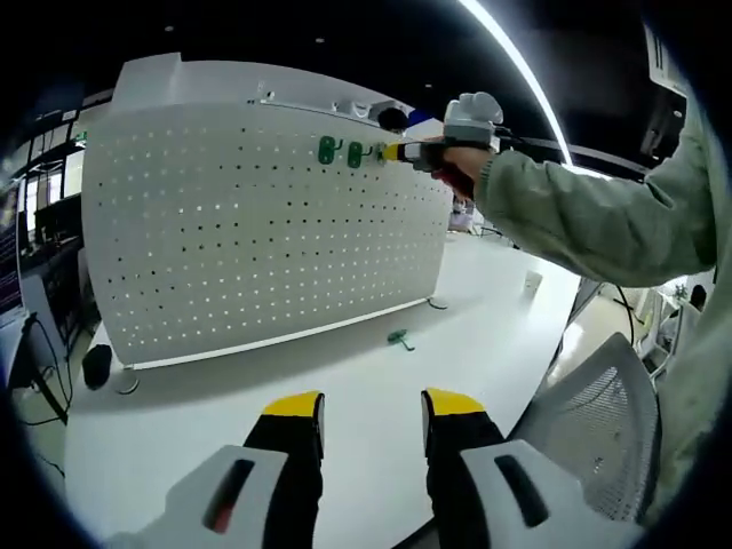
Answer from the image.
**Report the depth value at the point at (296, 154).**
Around 29.5 cm.

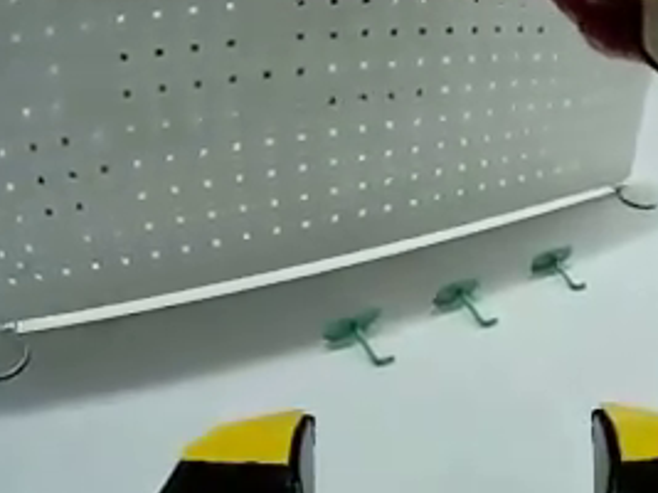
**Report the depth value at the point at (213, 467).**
Around 9.5 cm.

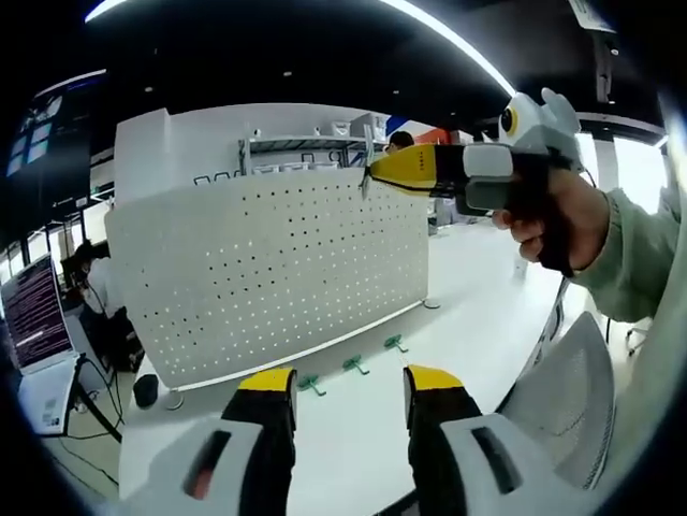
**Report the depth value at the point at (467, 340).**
Around 43.0 cm.

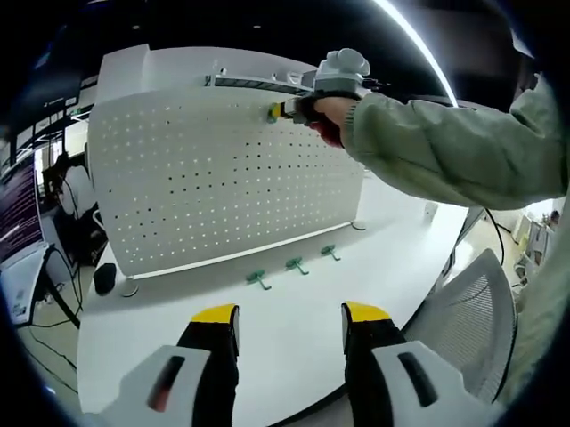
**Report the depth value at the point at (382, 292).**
Around 33.8 cm.

